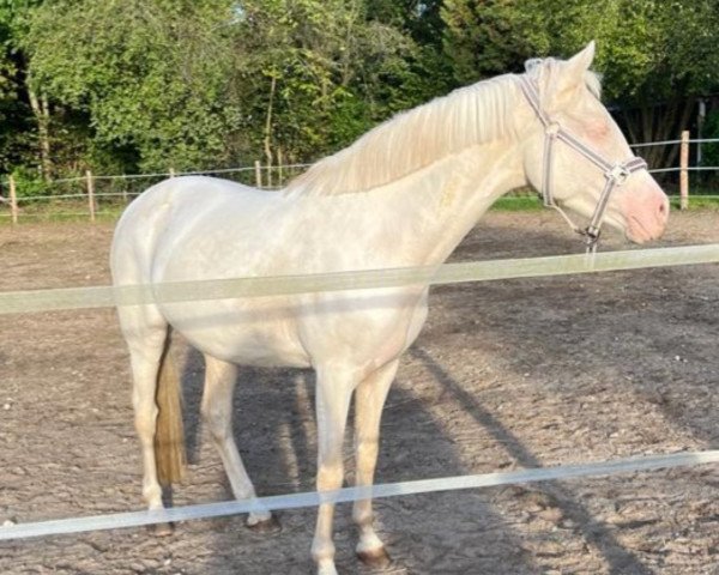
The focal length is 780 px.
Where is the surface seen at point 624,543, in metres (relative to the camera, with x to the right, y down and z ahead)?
(1.10, 1.06, 3.23)

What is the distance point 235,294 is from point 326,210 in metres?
1.22

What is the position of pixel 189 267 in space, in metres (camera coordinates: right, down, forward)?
(-0.74, -0.09, 3.42)

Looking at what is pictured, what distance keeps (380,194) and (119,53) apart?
19976 mm

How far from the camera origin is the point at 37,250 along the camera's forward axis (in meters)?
13.3

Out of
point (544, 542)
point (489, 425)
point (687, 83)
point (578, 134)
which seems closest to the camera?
point (578, 134)

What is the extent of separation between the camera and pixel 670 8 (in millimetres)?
17328

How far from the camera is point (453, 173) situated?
8.77 feet

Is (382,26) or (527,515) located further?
(382,26)

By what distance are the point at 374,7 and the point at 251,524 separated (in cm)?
2705

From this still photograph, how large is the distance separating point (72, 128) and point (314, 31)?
8.28 m

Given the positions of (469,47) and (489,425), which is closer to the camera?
(489,425)

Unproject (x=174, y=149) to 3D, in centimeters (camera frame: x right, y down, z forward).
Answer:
(-515, -385, 2169)

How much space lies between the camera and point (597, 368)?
5566 mm

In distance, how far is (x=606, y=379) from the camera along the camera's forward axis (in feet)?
17.5

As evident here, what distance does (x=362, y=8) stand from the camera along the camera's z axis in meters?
24.5

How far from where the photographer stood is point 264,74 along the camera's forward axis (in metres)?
23.1

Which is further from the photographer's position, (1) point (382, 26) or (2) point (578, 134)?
(1) point (382, 26)

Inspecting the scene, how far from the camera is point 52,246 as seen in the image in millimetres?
13812

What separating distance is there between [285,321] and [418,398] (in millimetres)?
2369

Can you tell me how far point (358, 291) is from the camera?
108 inches

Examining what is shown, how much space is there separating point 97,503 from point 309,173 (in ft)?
6.52

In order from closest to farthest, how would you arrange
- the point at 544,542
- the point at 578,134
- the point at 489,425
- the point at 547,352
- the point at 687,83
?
the point at 578,134 → the point at 544,542 → the point at 489,425 → the point at 547,352 → the point at 687,83
